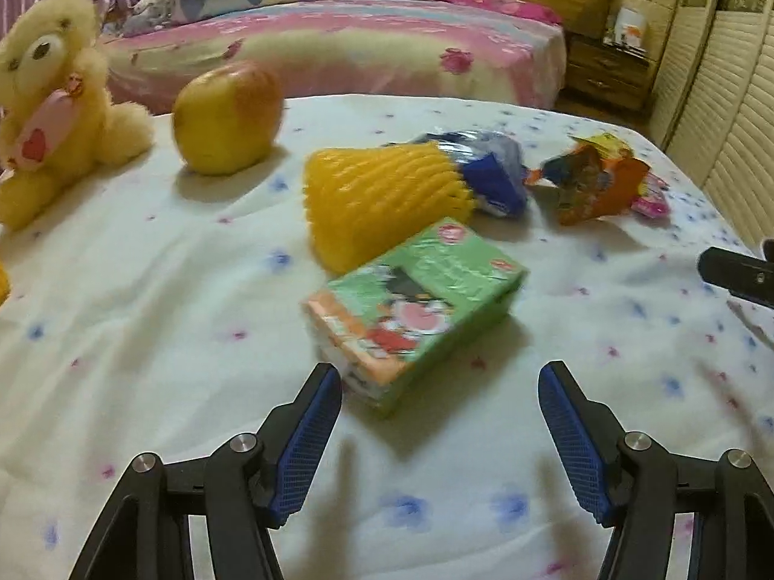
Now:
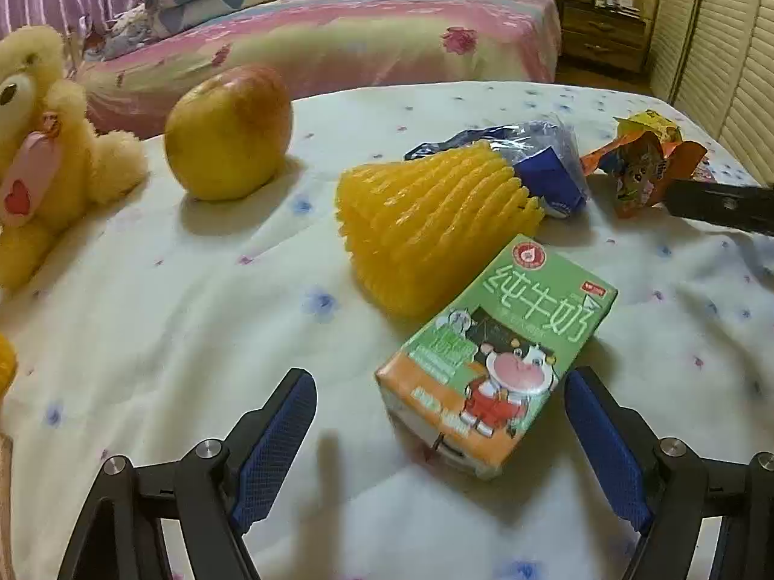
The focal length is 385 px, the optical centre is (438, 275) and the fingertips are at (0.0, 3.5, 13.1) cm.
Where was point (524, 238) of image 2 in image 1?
[451, 220]
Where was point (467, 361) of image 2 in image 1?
[377, 303]
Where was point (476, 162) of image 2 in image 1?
[418, 155]
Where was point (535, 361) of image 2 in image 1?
[435, 310]
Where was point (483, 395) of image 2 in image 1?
[384, 329]
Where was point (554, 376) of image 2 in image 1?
[448, 323]
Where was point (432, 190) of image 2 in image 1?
[373, 171]
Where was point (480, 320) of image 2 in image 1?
[396, 275]
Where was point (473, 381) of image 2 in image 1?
[379, 318]
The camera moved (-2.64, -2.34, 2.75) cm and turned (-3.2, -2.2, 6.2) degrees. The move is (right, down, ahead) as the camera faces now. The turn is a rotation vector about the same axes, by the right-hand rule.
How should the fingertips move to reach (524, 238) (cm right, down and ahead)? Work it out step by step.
Match in image 1: (451, 220)
Lens distortion: small
With the camera's turn undone = (451, 220) rotated by (3.2, 2.2, -6.2) degrees = (459, 196)
Shift in x = 459 - 524 = -65 px
Pixels from centre = 459 - 438 = 21 px
Depth = (focal length · move right - pixels from centre · move ahead) / shift = (385 · (-2.64) - 21 · 2.75) / (-65) = (-1016.4 - 57.75) / (-65) = -1074.15 / (-65) = 16.5 cm
Right of the camera = (x - centre x) · depth / focal length = (524 - 438) · 16.5 / 385 = 3.7 cm
Down from the camera = (y - centre y) · depth / focal length = (238 - 275) · 16.5 / 385 = -1.6 cm
From the fingertips = (right, down, depth) - fingertips = (3.7, -1.6, 16.5) - (0.0, 3.5, 13.1) = (3.7, -5.1, 3.4) cm
Between the fingers? no
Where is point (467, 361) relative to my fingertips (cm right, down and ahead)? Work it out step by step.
Match in image 1: (377, 303)
Lens distortion: small
With the camera's turn undone = (377, 303) rotated by (3.2, 2.2, -6.2) degrees = (394, 287)
Shift in y = 287 - 361 = -74 px
Pixels from centre = 287 - 275 = 12 px
Depth = (focal length · move down - pixels from centre · move ahead) / shift = (385 · (-2.34) - 12 · 2.75) / (-74) = (-900.9 - 33) / (-74) = -933.9 / (-74) = 12.6 cm
Right of the camera = (x - centre x) · depth / focal length = (467 - 438) · 12.6 / 385 = 0.9 cm
Down from the camera = (y - centre y) · depth / focal length = (361 - 275) · 12.6 / 385 = 2.8 cm
From the fingertips = (right, down, depth) - fingertips = (0.9, 2.8, 12.6) - (0.0, 3.5, 13.1) = (0.9, -0.7, -0.5) cm
Between the fingers? yes
